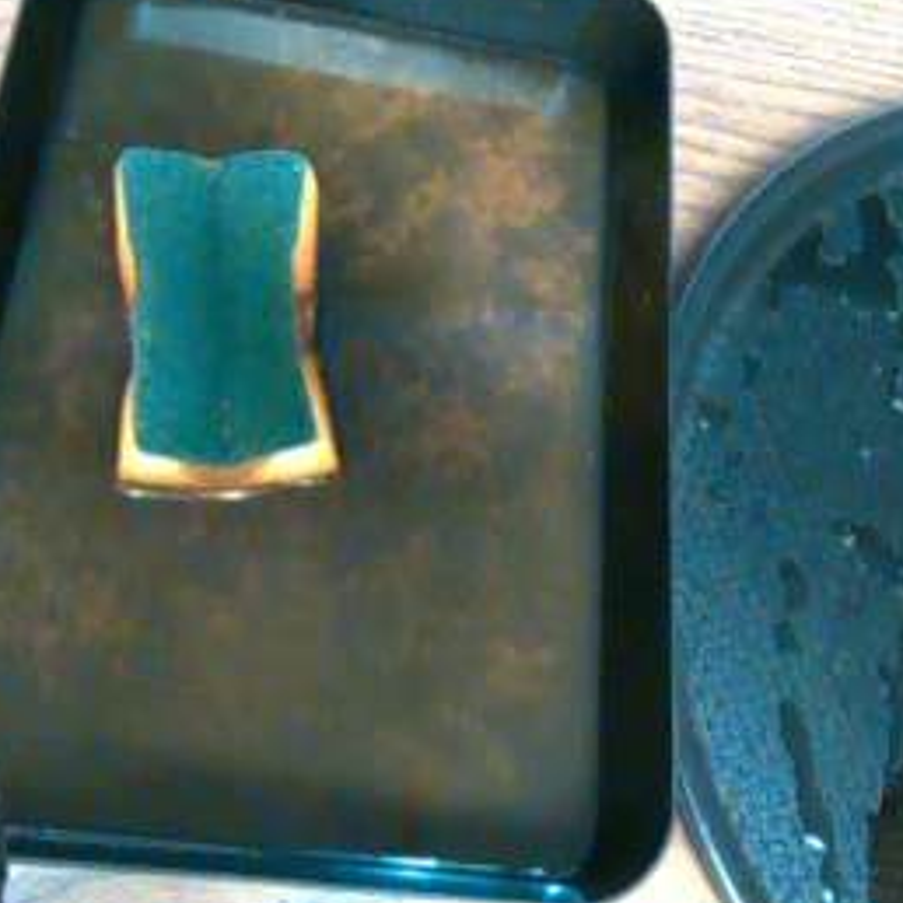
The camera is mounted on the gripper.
Would placing the sponge require more free space than placing the wet rectangular black tray at (316, 684)?
1: no
2: yes
=> 1: no
Would someone be mistaken to describe the sponge as bigger than the wet rectangular black tray at (316, 684)?
1: no
2: yes
=> 2: yes
Is a leftward sweep from the image centre the one that risks meeting the wet rectangular black tray at (316, 684)?
1: yes
2: no
=> 1: yes
